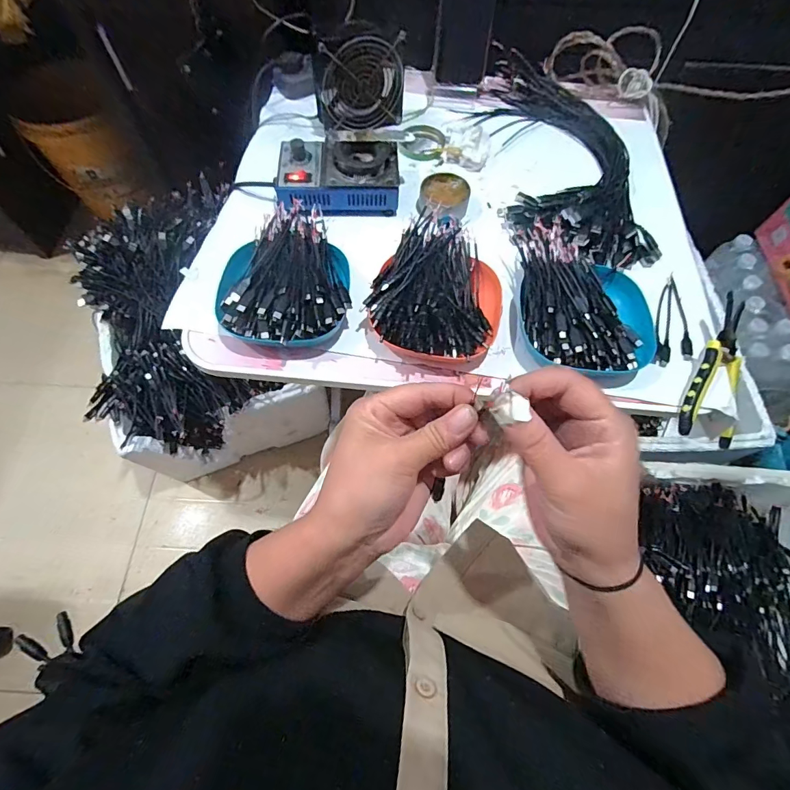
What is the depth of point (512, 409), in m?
0.227
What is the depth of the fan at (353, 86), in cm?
57.2
